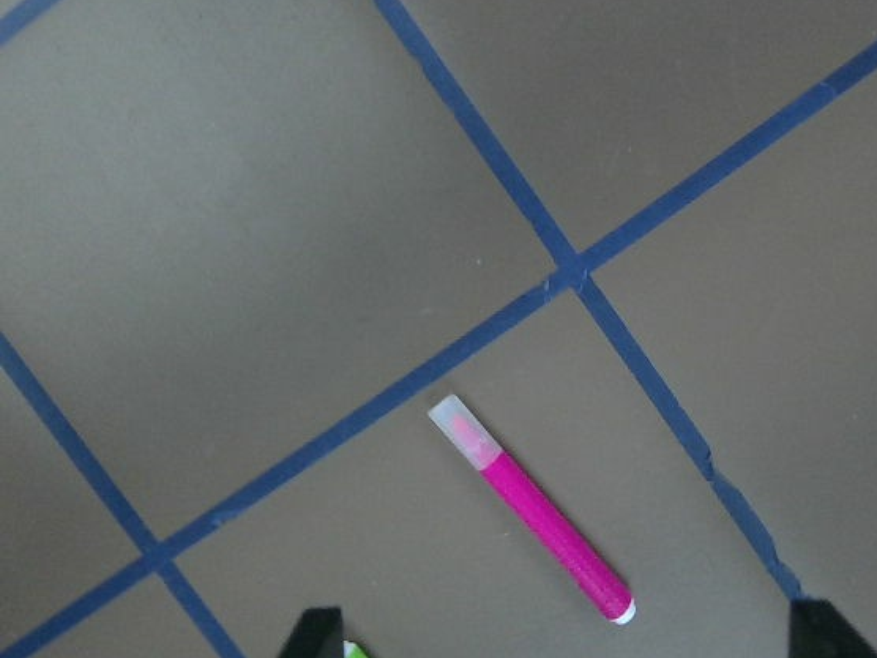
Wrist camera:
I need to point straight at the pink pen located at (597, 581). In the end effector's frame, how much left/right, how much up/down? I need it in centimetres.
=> right by 2.8 centimetres; down by 6.4 centimetres
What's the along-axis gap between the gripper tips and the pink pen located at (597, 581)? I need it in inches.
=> about 6.7 inches
